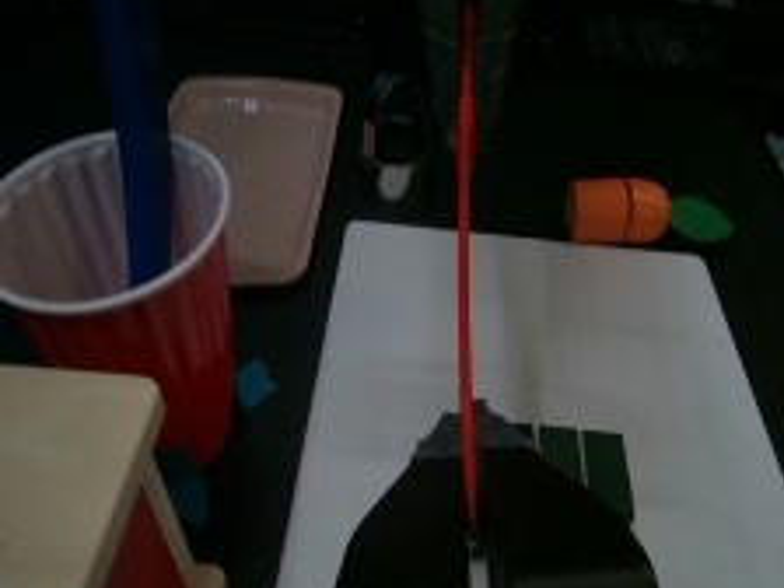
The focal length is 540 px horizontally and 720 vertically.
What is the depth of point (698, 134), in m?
0.552
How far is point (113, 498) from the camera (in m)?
0.160
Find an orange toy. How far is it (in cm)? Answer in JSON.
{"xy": [621, 208], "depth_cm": 41.0}
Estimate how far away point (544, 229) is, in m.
0.434
